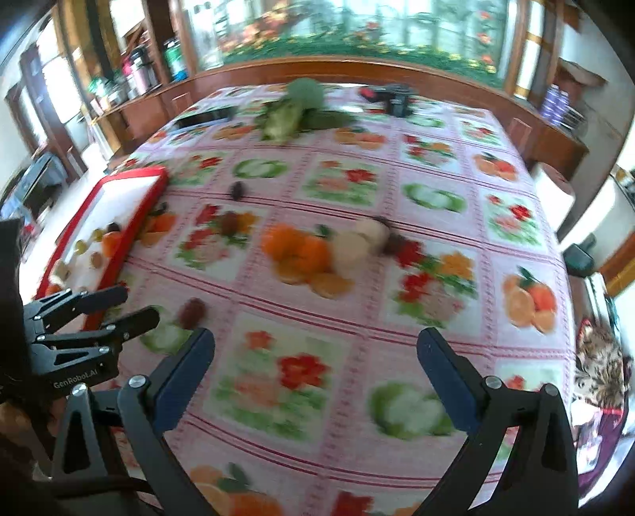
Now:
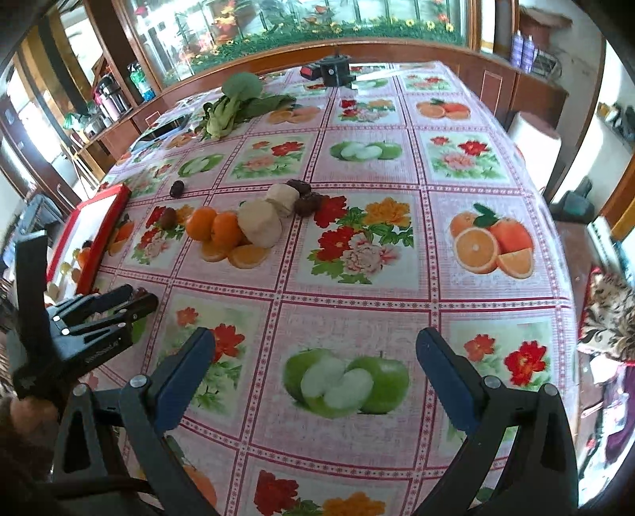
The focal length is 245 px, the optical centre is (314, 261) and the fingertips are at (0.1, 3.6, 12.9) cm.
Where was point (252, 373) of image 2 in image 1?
[335, 402]
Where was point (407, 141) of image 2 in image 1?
[468, 195]
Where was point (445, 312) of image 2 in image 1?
[494, 356]
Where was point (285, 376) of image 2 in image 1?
[370, 406]
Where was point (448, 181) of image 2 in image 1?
[501, 242]
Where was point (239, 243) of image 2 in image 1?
[322, 271]
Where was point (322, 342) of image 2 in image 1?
[405, 377]
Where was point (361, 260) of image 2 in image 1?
[437, 307]
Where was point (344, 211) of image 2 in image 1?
[422, 256]
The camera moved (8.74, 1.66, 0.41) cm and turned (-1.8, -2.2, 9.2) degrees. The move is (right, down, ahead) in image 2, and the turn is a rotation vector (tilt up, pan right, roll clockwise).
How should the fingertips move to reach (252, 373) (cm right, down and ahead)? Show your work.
Match in image 1: (335, 402)
Lens distortion: too large to triangulate
Estimated depth ≈ 16.5 cm
Right of the camera ≈ -4.7 cm
Down from the camera ≈ 8.3 cm
Offset = (right, down, depth) - fingertips = (-4.7, 8.3, 16.5) - (0.1, 3.6, 12.9) = (-4.8, 4.7, 3.6) cm
Between the fingers? no
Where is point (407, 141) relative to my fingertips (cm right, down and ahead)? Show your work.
Match in image 1: (468, 195)
Lens distortion: too large to triangulate
Estimated depth ≈ 26.1 cm
Right of the camera ≈ 11.4 cm
Down from the camera ≈ -14.9 cm
Offset = (right, down, depth) - fingertips = (11.4, -14.9, 26.1) - (0.1, 3.6, 12.9) = (11.3, -18.5, 13.2) cm
Between the fingers? no
